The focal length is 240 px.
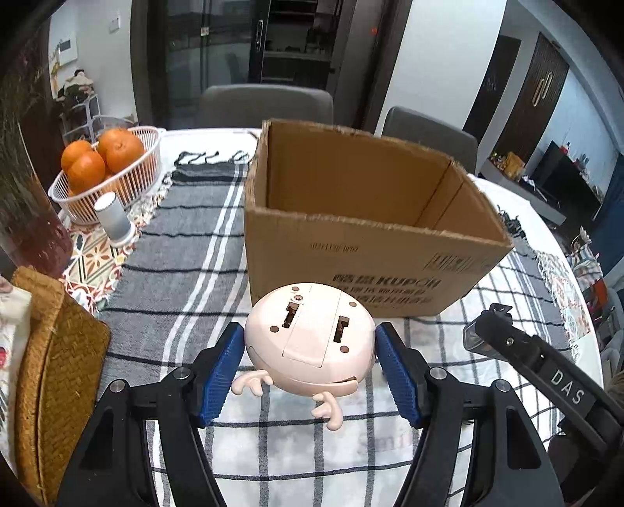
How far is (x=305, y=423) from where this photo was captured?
19.3 centimetres

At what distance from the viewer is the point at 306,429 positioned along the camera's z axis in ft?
0.619

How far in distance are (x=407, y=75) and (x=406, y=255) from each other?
1413mm

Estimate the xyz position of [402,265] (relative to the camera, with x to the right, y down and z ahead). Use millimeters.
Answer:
(71, 0, 175)

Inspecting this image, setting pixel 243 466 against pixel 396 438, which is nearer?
pixel 243 466

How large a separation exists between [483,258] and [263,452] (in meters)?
0.266

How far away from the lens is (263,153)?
193mm

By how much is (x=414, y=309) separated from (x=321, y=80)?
216.9 cm

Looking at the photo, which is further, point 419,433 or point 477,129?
point 477,129

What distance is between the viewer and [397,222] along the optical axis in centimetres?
33.9

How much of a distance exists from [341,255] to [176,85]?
1710 millimetres

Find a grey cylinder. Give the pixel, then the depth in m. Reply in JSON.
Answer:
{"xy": [113, 218], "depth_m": 0.244}

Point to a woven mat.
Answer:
[50,358]

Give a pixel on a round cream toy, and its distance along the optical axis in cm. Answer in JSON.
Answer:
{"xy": [309, 331], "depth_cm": 11.9}

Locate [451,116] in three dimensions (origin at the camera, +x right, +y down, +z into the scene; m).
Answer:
(0.912, -0.954, 1.118)

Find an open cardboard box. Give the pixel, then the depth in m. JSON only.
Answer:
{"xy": [370, 234], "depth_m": 0.147}

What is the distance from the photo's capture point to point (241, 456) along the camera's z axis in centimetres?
16.3

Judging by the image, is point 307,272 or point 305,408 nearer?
point 307,272

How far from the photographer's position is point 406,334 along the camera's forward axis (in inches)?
10.35

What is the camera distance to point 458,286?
0.686 feet

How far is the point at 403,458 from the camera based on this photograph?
0.570 feet
